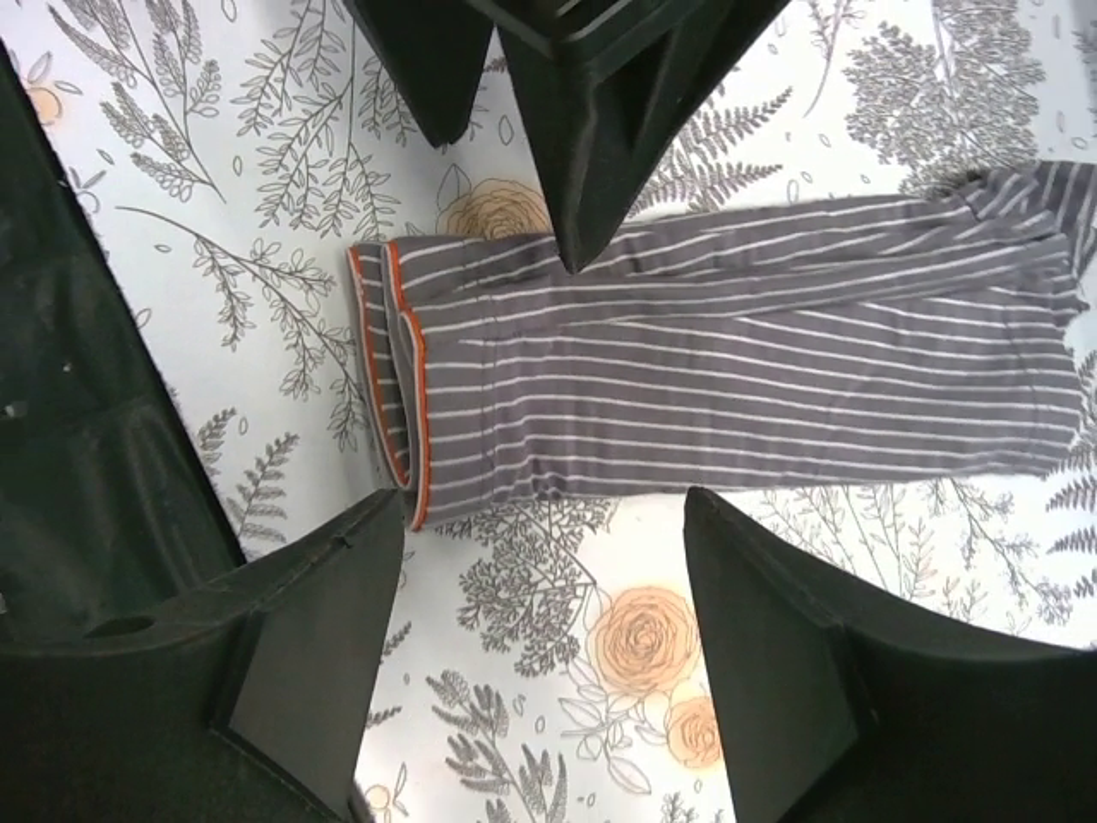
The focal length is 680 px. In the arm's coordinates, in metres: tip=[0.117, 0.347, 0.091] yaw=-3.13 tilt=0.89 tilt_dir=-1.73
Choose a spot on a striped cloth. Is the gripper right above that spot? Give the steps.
Striped cloth: pixel (859, 338)
Where the gripper would land: (505, 480)
Gap right in the picture ≈ 0.124 m
Gap up in the picture ≈ 0.048 m
Picture right, in the arm's axes = (cos(yaw), sin(yaw)) = (cos(-3.13), sin(-3.13)) = (-1.000, -0.012)
Picture up, in the arm's axes = (-sin(yaw), cos(yaw)) = (0.012, -1.000)
Move = gap right × picture right + gap up × picture up = 0.124 × (-1.000, -0.012) + 0.048 × (0.012, -1.000) = (-0.123, -0.049) m
New position = tip + move = (0.117, 0.347) + (-0.123, -0.049) = (-0.006, 0.298) m
Distance to move = √((-0.123)² + (-0.049)²) = 0.132 m
Lined up (within 0.02 m)? 0.132 ≥ 0.02, so no
